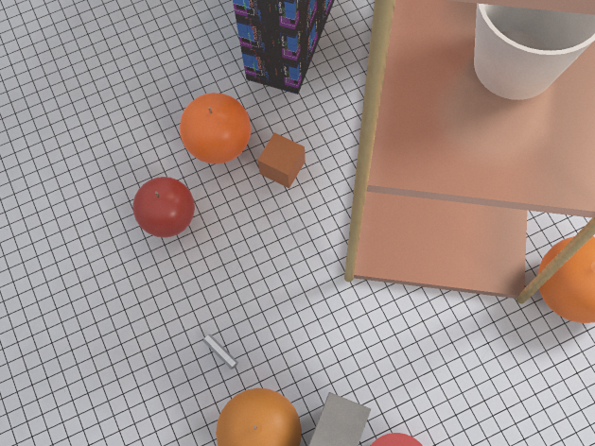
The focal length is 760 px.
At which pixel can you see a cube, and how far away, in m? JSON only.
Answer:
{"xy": [281, 160], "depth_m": 0.764}

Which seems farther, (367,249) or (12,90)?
(12,90)

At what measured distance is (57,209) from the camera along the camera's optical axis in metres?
0.790

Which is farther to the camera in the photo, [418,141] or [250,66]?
[250,66]

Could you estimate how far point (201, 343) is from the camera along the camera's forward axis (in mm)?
737

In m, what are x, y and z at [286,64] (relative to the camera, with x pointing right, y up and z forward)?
(-0.012, 0.163, 0.779)

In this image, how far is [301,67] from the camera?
2.625 feet

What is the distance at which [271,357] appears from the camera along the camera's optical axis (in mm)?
730

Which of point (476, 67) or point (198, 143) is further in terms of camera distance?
point (198, 143)

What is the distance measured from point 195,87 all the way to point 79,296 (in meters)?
0.260

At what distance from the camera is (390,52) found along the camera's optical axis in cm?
57.1

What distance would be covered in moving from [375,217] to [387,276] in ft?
0.205

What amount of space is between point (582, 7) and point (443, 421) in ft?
1.548

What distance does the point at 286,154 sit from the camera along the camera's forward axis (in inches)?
30.16

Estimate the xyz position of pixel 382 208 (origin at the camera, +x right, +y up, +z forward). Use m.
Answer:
(0.087, 0.015, 0.768)

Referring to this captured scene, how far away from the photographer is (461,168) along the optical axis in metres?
0.536

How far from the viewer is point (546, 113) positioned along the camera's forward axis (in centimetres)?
55.0

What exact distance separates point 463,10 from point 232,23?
0.354 m
